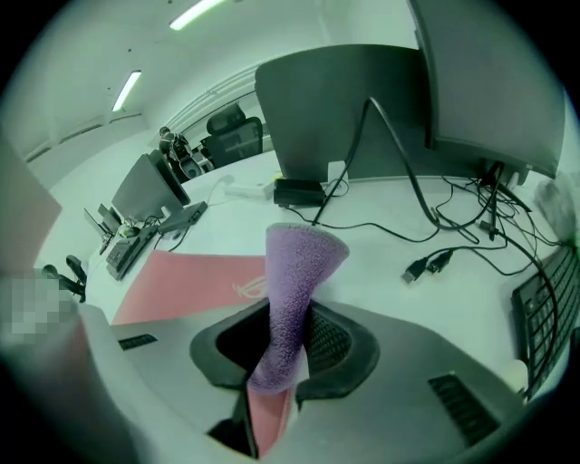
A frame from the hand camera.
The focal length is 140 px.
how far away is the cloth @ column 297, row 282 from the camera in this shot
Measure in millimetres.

82

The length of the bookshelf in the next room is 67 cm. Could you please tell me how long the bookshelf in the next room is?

The bookshelf in the next room is 67 cm long.

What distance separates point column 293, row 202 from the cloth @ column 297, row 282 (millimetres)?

182

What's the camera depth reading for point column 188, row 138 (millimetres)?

3052

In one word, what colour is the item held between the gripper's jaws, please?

Purple

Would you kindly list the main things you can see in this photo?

I can see a purple cloth held in a gripper, a red mat, monitors, keyboards, black cables and an office chair on or around a white desk.

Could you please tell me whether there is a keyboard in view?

Yes, there is.

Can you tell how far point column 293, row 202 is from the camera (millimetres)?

244

